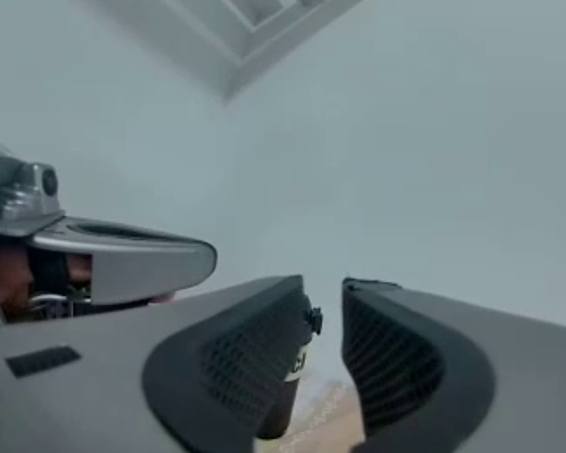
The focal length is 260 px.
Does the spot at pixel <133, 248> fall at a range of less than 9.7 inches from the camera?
Yep
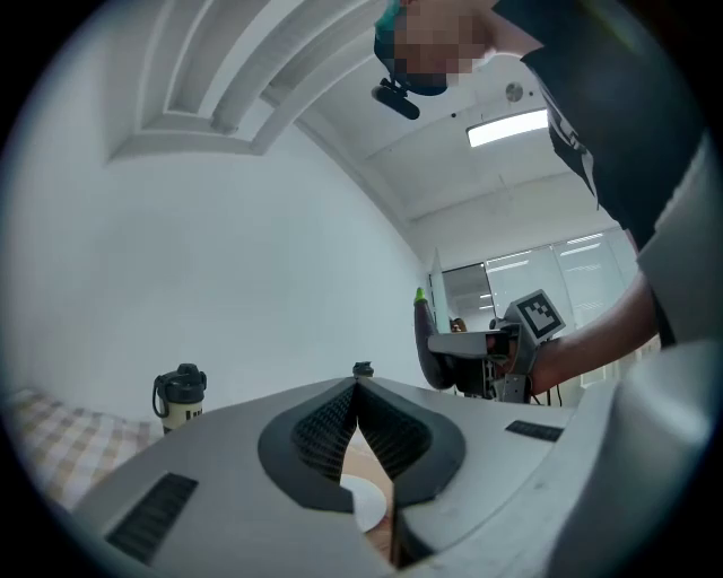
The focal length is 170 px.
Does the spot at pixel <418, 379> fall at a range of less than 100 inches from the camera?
Yep
